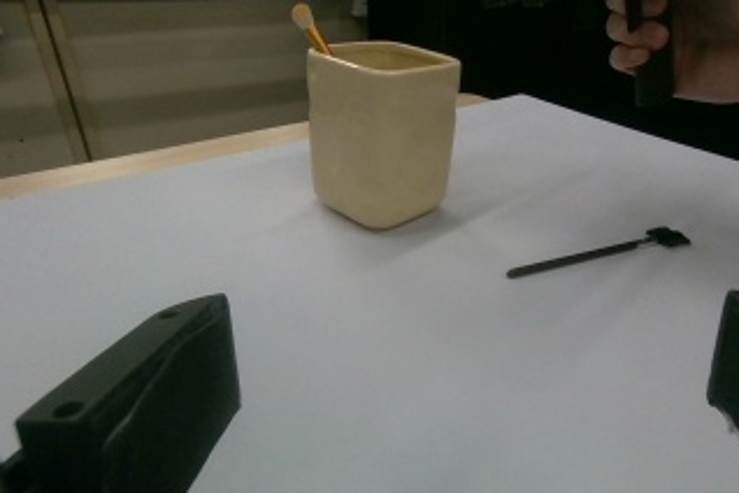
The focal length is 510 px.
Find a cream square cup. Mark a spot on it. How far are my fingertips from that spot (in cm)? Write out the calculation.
Where the fingertips would meet: pixel (466, 312), depth ≈ 11.4 cm
Cream square cup: pixel (384, 87), depth ≈ 29.8 cm
Ahead = object depth - fingertip depth = 29.8 - 11.4 = 18.4 cm
Right of the fingertips ≈ -3.3 cm
Down from the fingertips ≈ -12.1 cm
Straight-line distance = √(ahead² + right² + down²) = √(18.4² + (-3.3)² + (-12.1)²) = 22.3 cm
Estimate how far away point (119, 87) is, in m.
1.289
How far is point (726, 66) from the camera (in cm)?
31.8
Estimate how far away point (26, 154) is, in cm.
120.1
